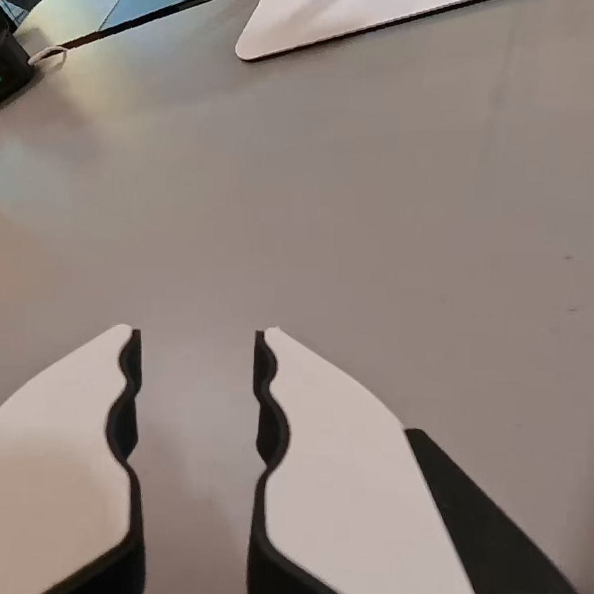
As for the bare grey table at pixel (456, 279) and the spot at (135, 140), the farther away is the spot at (135, 140).
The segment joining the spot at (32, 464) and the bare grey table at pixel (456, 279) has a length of 192mm.
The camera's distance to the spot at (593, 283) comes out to 212mm.
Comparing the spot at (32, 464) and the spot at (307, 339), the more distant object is the spot at (307, 339).
